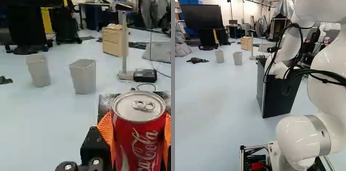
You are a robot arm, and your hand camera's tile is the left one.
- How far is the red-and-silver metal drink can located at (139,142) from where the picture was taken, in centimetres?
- I'd estimate 16.8cm.
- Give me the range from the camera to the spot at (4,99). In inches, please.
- The spot at (4,99) sits about 95.0in away.
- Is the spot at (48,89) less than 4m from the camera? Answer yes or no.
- Yes.
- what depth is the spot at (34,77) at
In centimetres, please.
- The camera is 259.6cm from the spot at (34,77).
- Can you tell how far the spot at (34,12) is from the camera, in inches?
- 159.8in, roughly.
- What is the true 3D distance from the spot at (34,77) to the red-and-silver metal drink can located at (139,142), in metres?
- My estimate is 2.528m.
